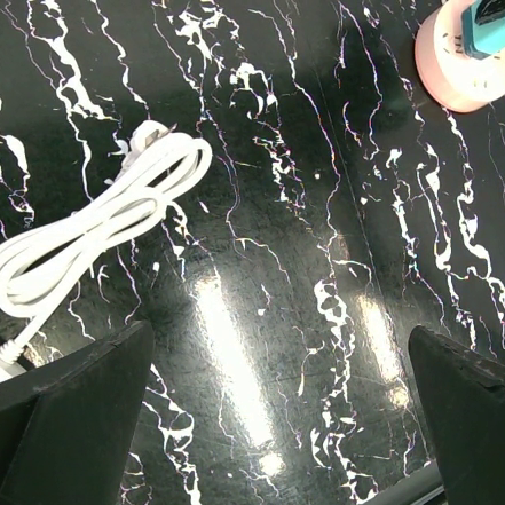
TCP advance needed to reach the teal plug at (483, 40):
0.310m
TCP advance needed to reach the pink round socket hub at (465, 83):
0.318m
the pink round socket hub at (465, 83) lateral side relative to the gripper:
Right
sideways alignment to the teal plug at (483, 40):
Right: 0.163m
